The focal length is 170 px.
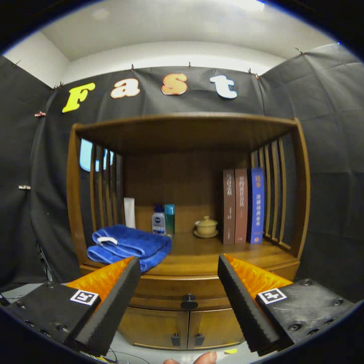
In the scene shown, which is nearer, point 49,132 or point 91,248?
point 91,248

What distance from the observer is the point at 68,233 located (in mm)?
949

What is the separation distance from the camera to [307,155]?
0.295 metres

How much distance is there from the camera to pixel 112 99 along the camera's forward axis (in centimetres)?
101.0

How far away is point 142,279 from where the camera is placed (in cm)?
28.8

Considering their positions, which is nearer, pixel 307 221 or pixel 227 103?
pixel 307 221

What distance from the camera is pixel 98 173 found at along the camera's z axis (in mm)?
467

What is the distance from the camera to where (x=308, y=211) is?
0.930ft

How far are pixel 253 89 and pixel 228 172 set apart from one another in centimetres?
111.2

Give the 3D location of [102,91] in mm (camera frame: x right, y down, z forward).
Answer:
(-625, -841, 1011)

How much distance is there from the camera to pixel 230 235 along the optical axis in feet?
1.544

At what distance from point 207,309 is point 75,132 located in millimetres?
579

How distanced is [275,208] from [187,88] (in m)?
1.104

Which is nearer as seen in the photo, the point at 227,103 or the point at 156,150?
the point at 156,150

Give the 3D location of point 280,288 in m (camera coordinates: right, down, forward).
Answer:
(0.055, 0.067, 0.061)

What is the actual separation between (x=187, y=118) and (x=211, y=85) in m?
1.043

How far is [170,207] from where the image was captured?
22.17 inches
